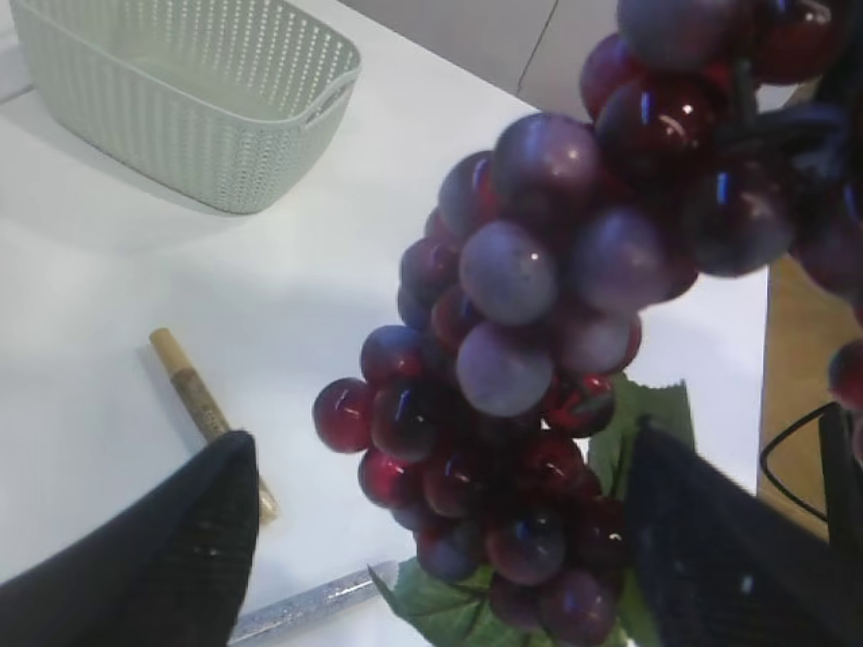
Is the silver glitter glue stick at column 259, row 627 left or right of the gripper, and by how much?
81 mm left
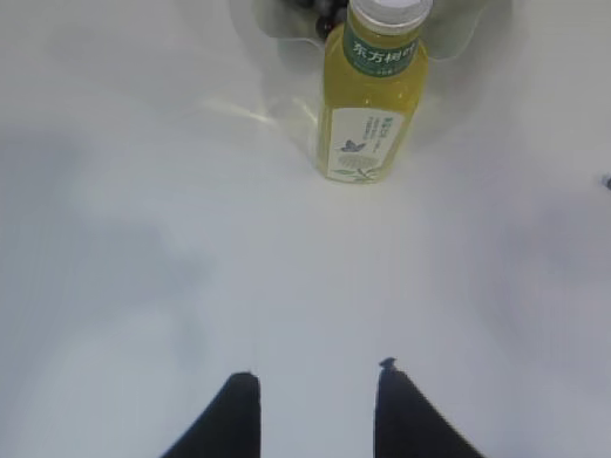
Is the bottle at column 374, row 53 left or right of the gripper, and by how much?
32 mm right
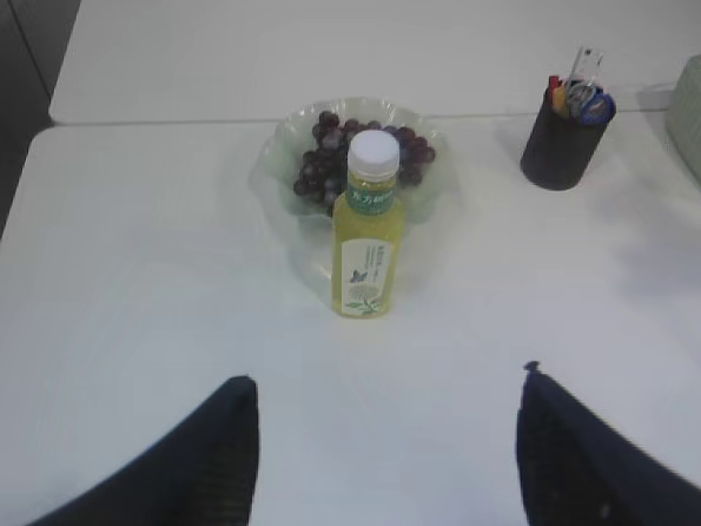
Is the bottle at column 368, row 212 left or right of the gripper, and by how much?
12 mm left
